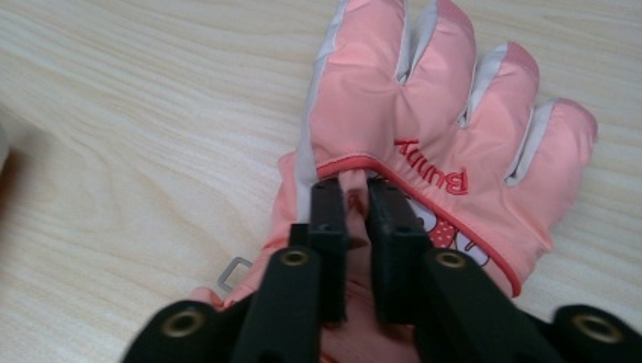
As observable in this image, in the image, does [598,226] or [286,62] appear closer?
[598,226]

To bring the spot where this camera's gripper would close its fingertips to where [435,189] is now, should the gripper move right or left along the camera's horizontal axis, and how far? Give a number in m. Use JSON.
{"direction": "right", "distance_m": 0.030}

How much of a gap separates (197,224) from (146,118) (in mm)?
67

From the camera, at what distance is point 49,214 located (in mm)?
145

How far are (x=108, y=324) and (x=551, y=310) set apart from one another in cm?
16.2

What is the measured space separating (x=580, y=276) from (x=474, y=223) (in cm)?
5.8

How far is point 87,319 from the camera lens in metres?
0.12

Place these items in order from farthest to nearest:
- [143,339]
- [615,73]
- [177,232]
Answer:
[615,73] > [177,232] > [143,339]

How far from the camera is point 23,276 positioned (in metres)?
0.13

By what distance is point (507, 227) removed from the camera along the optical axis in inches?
3.95

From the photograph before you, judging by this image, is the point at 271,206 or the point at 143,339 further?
the point at 271,206

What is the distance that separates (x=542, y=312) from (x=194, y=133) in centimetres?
16.0

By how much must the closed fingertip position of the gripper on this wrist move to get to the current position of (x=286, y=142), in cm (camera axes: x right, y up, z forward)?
(-2.5, 2.5, 4.3)

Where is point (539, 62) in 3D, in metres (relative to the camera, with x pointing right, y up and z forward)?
(0.111, 0.060, 0.166)

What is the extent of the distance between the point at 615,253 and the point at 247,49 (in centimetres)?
19.3

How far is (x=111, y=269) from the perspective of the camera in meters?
0.13

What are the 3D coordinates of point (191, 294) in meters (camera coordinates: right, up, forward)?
(-0.050, -0.044, 0.127)

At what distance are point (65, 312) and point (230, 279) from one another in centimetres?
6.5

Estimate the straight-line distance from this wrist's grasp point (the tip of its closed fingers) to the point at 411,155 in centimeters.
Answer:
2.7

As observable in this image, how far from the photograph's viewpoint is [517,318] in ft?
0.17

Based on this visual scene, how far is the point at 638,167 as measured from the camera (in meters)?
0.14

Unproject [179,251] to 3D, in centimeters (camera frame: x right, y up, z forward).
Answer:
(-5.8, -2.9, 13.5)

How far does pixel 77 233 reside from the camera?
0.461 feet

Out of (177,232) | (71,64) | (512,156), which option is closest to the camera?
(512,156)

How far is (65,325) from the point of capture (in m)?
0.12

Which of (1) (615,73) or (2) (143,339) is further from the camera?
(1) (615,73)

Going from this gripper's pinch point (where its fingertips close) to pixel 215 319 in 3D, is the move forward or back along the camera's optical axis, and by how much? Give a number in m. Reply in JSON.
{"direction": "back", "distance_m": 0.056}
